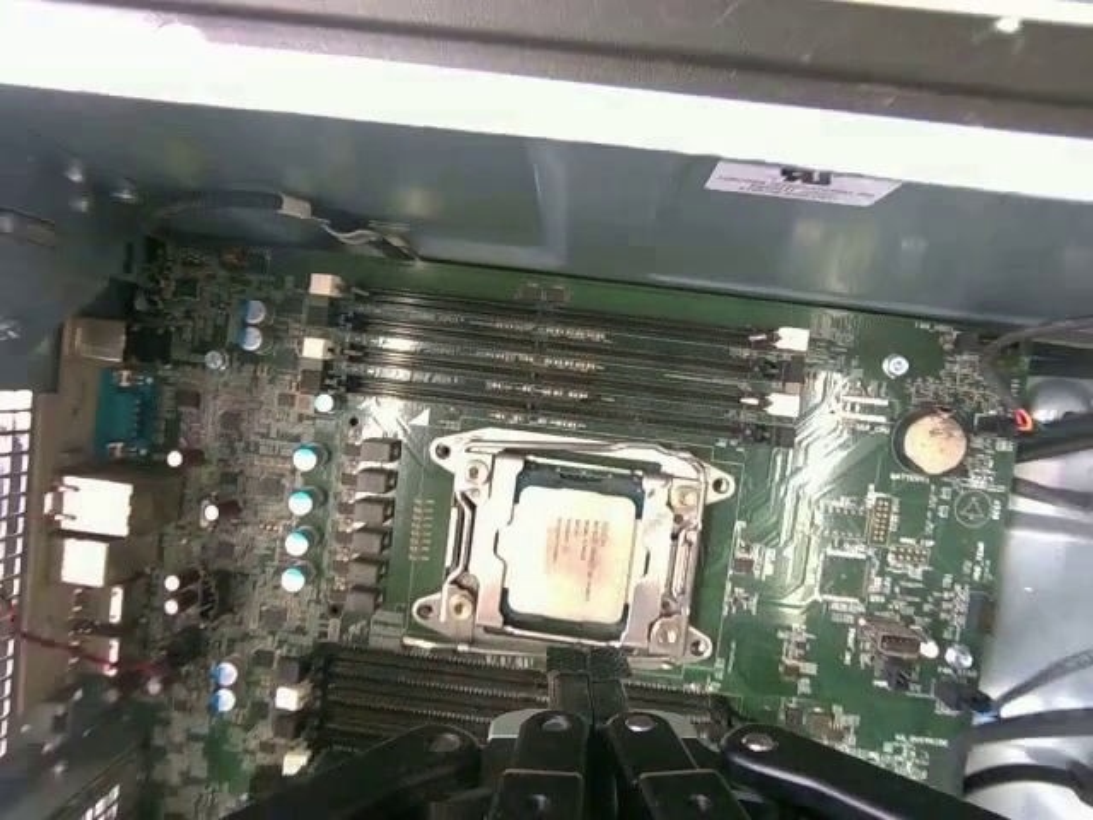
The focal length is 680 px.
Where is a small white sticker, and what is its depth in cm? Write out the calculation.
Pixel: (738, 178)
Edge pixels: (712, 173), (887, 193)
Apparent size = sqrt((887 - 712)**2 + (193 - 173)**2) = 176 px
True size ~ 3.0 cm
Distance from the camera = focal length * true size / apparent size = 680 * 3.0 / 176 = 11.6 cm
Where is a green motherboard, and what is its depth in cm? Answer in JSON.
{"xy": [841, 590], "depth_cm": 23.0}
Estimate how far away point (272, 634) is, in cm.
23.9
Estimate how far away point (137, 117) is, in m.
0.130
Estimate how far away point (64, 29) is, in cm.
8.0
